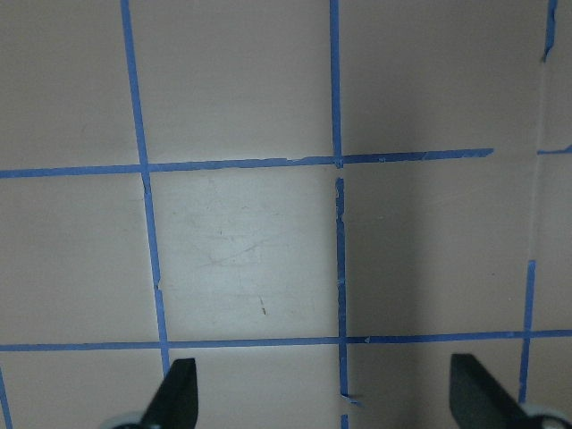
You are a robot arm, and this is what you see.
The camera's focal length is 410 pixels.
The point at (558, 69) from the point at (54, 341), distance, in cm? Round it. 72 centimetres
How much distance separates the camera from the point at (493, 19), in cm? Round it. 47 centimetres
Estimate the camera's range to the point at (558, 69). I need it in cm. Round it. 48 centimetres
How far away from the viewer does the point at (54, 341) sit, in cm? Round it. 57 centimetres
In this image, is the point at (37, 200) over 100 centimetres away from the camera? no
